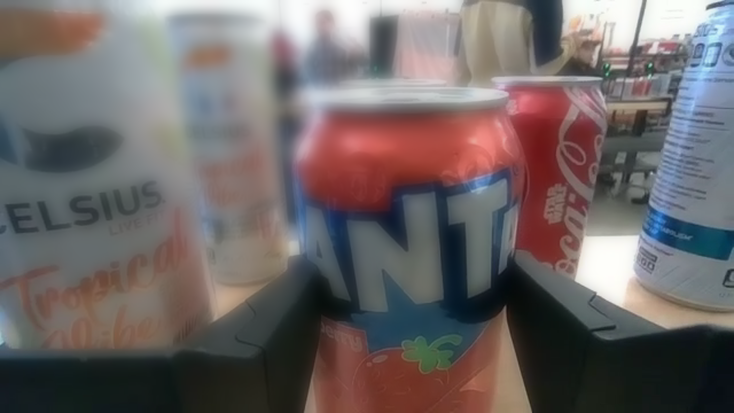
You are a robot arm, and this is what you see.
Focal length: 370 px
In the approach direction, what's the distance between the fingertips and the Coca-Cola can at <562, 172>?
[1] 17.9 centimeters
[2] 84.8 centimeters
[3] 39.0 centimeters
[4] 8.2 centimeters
[4]
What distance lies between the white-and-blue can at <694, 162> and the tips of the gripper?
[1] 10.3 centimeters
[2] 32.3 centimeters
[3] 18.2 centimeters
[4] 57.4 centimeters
[3]
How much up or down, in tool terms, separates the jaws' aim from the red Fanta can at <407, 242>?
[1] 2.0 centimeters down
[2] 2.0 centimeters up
[2]
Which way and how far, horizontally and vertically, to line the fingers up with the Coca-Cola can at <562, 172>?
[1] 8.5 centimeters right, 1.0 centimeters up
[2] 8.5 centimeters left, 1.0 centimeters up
[1]
